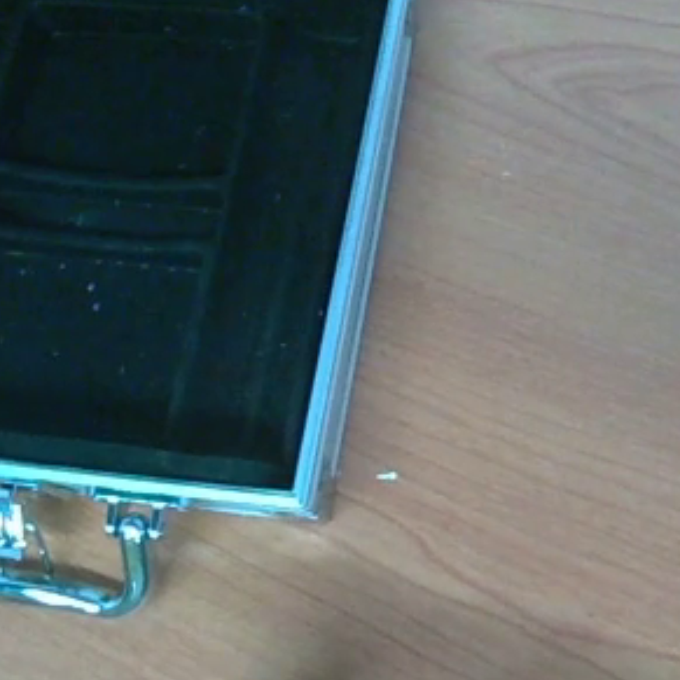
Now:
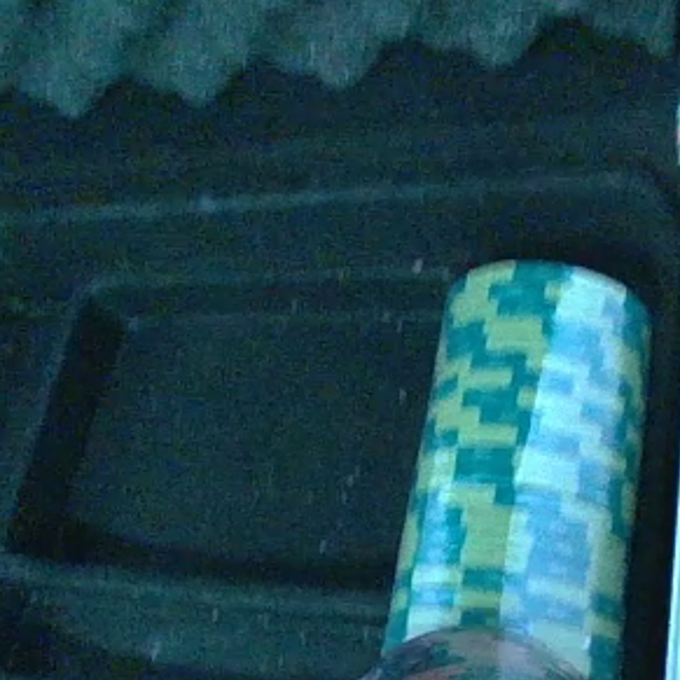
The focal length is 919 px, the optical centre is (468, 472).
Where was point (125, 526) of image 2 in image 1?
[58, 148]
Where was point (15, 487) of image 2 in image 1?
out of view
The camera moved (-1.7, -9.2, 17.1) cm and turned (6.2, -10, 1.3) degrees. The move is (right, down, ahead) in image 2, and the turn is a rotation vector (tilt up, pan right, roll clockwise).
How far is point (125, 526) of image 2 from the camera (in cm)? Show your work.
Match in image 1: (58, 148)
Lens distortion: small
With the camera's turn undone = (58, 148) rotated by (-6.2, 10, -1.3) degrees = (242, 278)
Shift in y = 278 - 526 = -248 px
Pixels from centre = 278 - 472 = -194 px
Depth = (focal length * move down - pixels from centre * move ahead) / shift = (919 * (-9.2) - (-194) * 17.1) / (-248) = (-8454.8 - (-3317.4)) / (-248) = -5137.4 / (-248) = 20.7 cm
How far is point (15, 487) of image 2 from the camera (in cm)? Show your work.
Match in image 1: out of view, so can't triangulate
Depth: about 20.3 cm
